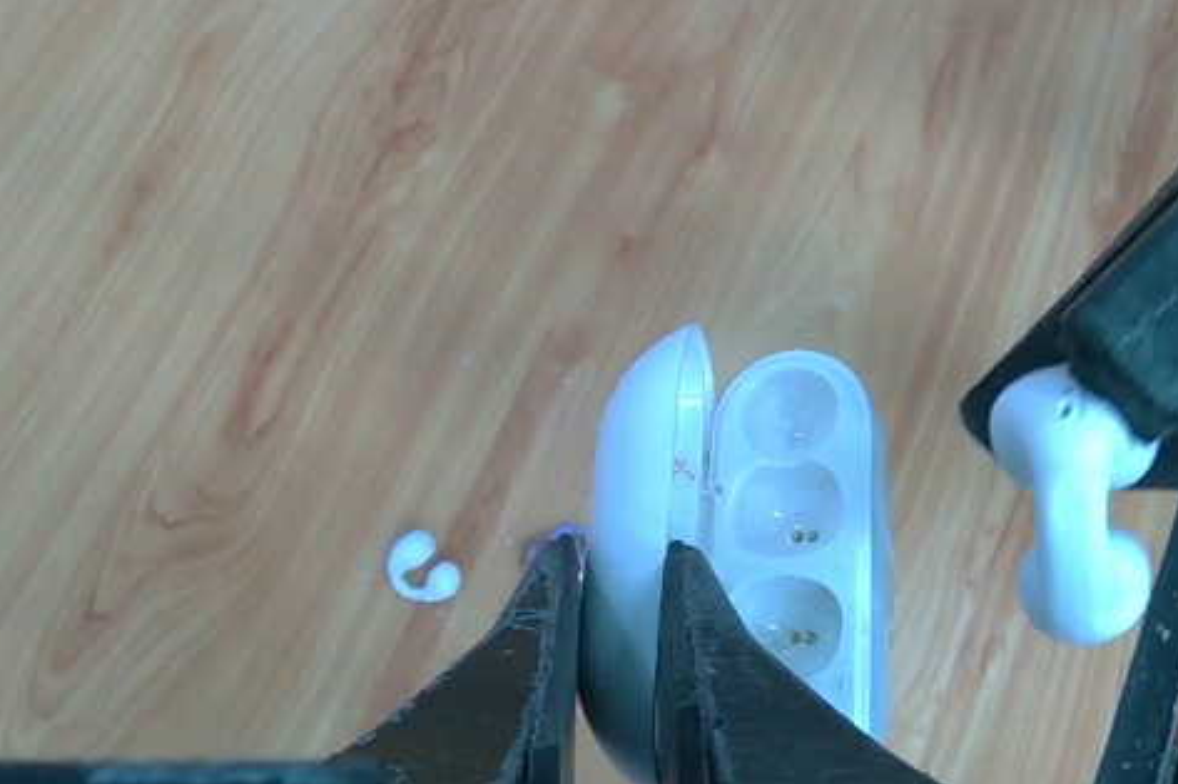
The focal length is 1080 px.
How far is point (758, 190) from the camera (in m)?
0.46
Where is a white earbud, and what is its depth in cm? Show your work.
Position in the image: (1067, 444)
Edge pixels: (1060, 366), (1110, 637)
Size in pixels = sqrt((1110 - 1060)^2 + (637 - 366)^2) = 276 px
Physical size ≈ 2.7 cm
Depth = focal length * physical size / size in pixels = 1080 * 2.7 / 276 = 10.6 cm
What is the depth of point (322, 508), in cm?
40.7
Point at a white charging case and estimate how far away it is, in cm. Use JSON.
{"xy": [743, 479], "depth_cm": 15.3}
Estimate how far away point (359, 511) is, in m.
0.41
